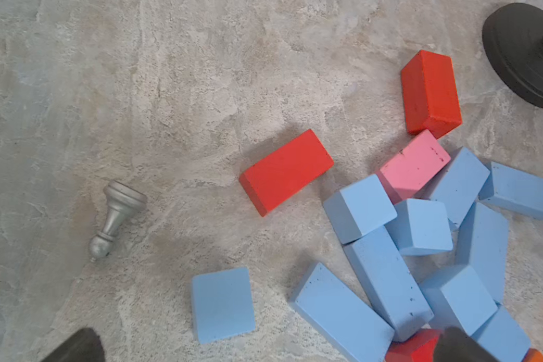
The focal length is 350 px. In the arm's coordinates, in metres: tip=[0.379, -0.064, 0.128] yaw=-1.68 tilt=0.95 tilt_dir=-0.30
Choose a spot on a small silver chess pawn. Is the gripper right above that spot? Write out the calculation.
Small silver chess pawn: at (117, 219)
Spot straight below the gripper: (225, 333)
Error right in the image ~ -0.060 m
Error up in the image ~ 0.053 m
Image right, in the arm's axes = (cos(yaw), sin(yaw)) = (cos(-1.68), sin(-1.68)) = (-0.109, -0.994)
Image up, in the arm's axes = (-sin(yaw), cos(yaw)) = (0.994, -0.109)
Move = error right * image right + error up * image up = -0.060 * (-0.109, -0.994) + 0.053 * (0.994, -0.109) = (0.059, 0.054) m
New position = tip + move = (0.379, -0.064) + (0.059, 0.054) = (0.438, -0.010) m
Distance to move = sqrt(0.059**2 + 0.054**2) = 0.080 m
Lined up (within 0.02 m)? 0.080 >= 0.02, so no
